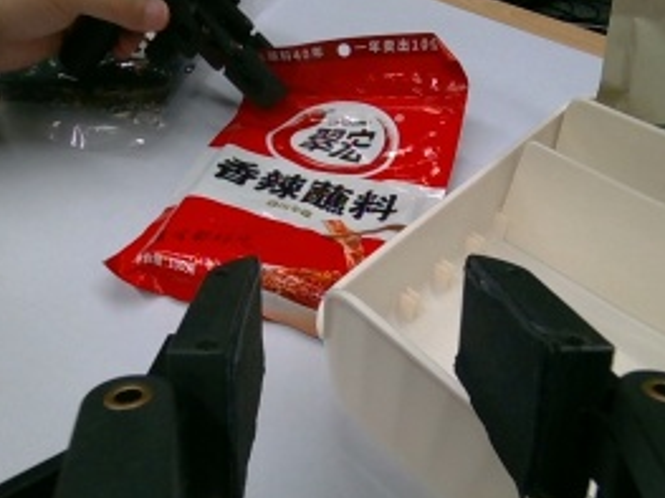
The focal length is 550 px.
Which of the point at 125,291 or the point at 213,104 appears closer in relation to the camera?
the point at 125,291

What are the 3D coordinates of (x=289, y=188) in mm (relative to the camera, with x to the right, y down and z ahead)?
(-25, -35, 320)

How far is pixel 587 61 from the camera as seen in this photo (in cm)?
42.1

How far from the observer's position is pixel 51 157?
36.0 centimetres

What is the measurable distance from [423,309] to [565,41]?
0.333 meters

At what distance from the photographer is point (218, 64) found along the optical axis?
13.42 inches

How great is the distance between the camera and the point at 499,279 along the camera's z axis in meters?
0.092

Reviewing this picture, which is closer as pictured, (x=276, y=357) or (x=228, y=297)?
(x=228, y=297)

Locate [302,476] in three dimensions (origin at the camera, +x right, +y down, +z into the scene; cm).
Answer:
(-1.2, 9.0, 21.4)

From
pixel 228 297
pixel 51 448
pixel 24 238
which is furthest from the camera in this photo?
pixel 24 238

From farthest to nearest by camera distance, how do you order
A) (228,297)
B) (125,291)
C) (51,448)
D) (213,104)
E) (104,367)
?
(213,104), (125,291), (104,367), (51,448), (228,297)

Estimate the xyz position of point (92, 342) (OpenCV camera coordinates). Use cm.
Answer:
(-11.6, 4.5, 26.0)

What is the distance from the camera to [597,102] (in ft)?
0.919

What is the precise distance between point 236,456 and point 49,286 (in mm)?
252

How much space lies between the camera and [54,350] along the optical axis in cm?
25.8

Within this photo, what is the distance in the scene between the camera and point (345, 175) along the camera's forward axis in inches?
12.99

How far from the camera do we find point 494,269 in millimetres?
96

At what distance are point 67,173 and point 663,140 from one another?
33.4 centimetres

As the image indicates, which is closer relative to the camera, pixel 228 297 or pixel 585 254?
pixel 228 297

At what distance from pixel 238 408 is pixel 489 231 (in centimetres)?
23.0

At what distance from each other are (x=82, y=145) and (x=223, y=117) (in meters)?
0.097

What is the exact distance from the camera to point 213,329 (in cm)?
7.5

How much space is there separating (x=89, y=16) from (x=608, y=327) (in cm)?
32.8
